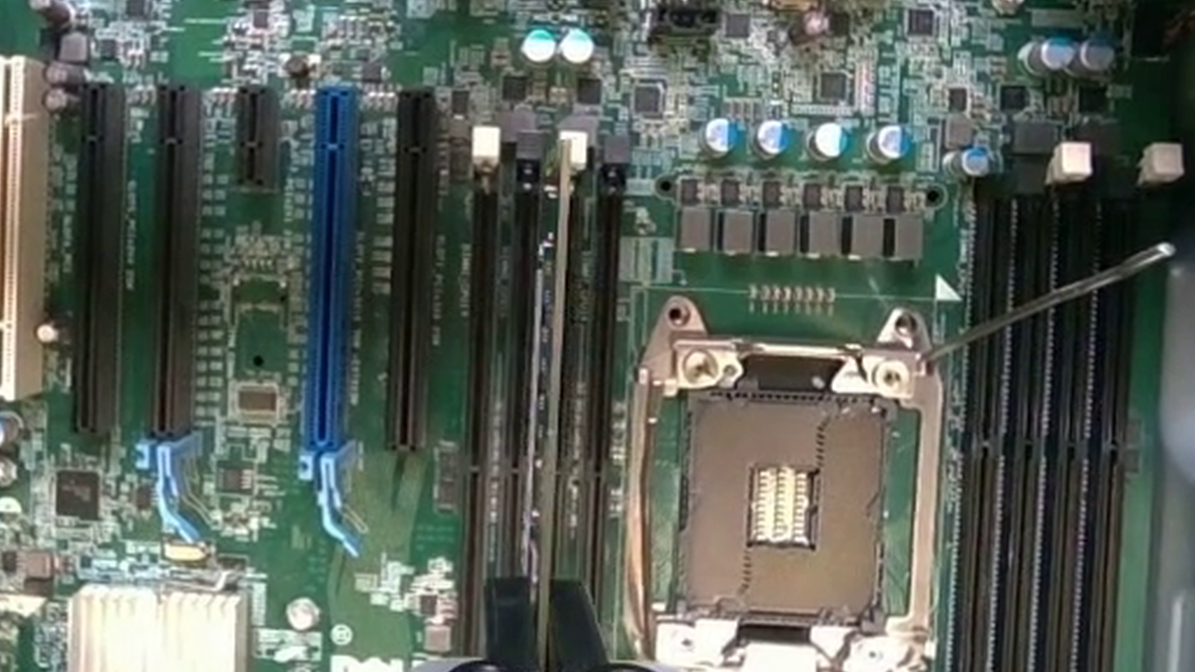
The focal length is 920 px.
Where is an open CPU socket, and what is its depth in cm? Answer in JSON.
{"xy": [782, 496], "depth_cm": 23.0}
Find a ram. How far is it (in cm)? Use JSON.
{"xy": [554, 391], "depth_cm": 23.1}
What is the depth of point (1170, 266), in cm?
22.5
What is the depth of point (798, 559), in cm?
23.0
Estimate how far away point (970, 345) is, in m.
0.229
